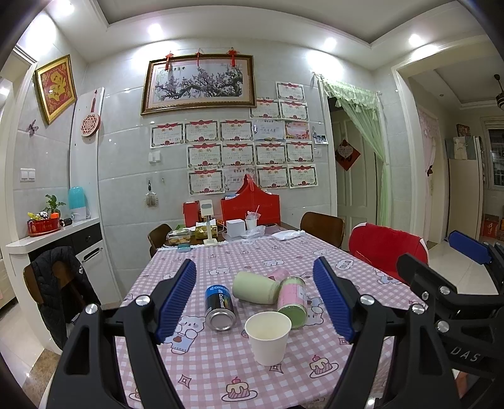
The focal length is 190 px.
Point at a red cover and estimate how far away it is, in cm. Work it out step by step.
Location: (251, 196)
Edges: (221, 199), (279, 199)
Size in pixels = 279 - 221 = 58 px
Physical size ≈ 41.7 cm
Depth = focal length × physical size / size in pixels = 190 × 41.7 / 58 = 136.6 cm
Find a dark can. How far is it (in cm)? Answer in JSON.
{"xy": [221, 318], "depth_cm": 35.2}
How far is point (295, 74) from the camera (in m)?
1.524
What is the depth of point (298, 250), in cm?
83.2
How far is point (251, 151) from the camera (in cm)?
152.3
